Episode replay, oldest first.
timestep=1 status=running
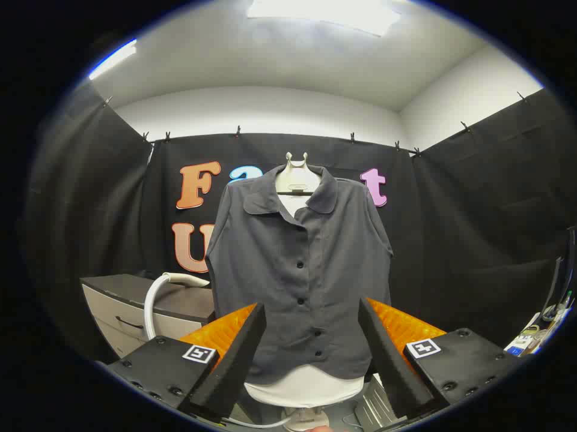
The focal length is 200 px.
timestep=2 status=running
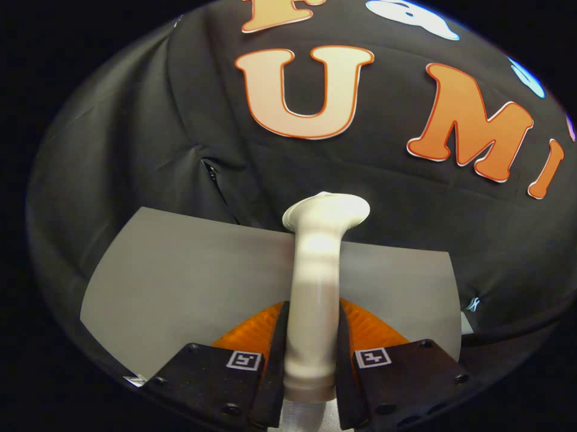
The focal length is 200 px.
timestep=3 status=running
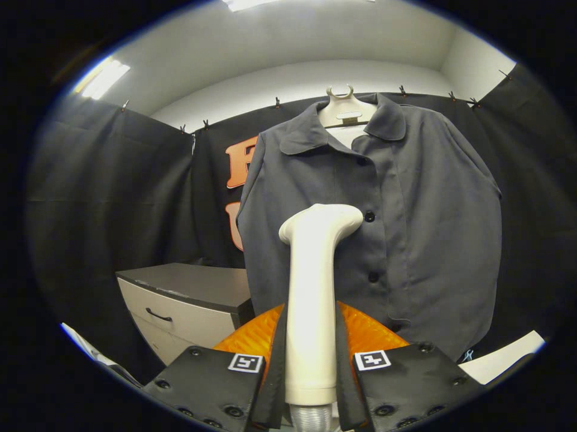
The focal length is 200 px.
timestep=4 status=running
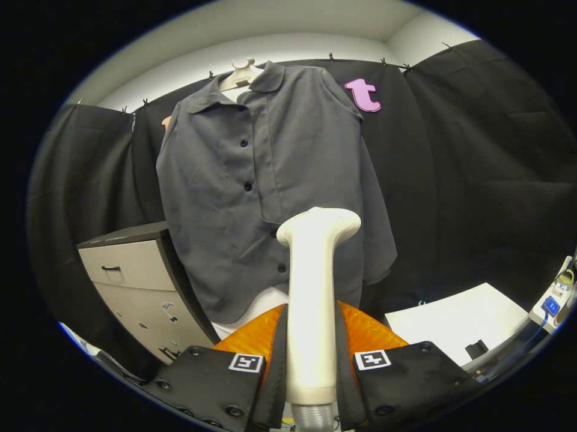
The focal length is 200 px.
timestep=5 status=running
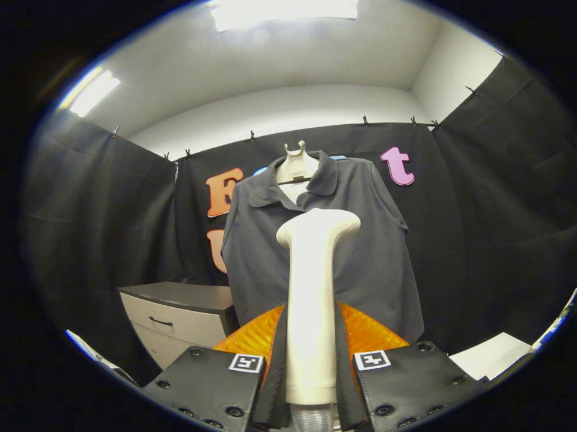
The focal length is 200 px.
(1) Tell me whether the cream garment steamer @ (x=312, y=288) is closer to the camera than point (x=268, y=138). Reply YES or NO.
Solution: YES
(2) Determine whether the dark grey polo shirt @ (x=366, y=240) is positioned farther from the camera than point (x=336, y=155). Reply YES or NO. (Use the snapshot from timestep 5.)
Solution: NO
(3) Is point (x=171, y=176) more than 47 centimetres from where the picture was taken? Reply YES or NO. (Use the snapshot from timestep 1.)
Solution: YES
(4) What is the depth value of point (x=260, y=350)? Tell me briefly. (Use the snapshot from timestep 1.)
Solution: Along the camera's viewing axis, point (x=260, y=350) is 34.2 centimetres out.
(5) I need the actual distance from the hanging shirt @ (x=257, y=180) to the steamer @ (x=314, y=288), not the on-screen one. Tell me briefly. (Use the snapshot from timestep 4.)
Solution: The Euclidean distance from the hanging shirt @ (x=257, y=180) to the steamer @ (x=314, y=288) measures 26.2 centimetres.
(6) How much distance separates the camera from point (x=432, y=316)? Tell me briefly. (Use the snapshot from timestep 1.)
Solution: Seen from the camera, point (x=432, y=316) lies at a depth of 83.3 centimetres.
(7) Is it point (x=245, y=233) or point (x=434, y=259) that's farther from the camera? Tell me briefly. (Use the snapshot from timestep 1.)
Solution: Between point (x=434, y=259) and point (x=245, y=233), the one that lies farther from the camera is point (x=434, y=259).
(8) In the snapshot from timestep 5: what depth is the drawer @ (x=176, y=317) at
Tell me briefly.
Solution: The estimated depth of the drawer @ (x=176, y=317) from the camera is 43.4 centimetres.
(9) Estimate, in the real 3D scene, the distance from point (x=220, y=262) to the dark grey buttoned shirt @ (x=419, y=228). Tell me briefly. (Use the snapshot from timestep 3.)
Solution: Between point (x=220, y=262) and the dark grey buttoned shirt @ (x=419, y=228), the distance is 112.5 centimetres.
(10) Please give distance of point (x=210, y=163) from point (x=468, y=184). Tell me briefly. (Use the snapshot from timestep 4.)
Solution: From point (x=210, y=163) to point (x=468, y=184) it is 111.8 centimetres.
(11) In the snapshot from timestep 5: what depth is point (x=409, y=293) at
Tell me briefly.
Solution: From the lens, point (x=409, y=293) is about 34.2 centimetres away.
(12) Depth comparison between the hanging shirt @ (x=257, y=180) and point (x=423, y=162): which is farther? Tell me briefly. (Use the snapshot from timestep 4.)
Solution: Looking at the hanging shirt @ (x=257, y=180) and point (x=423, y=162), the one further back is point (x=423, y=162).
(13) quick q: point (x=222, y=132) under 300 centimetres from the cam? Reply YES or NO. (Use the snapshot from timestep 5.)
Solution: YES
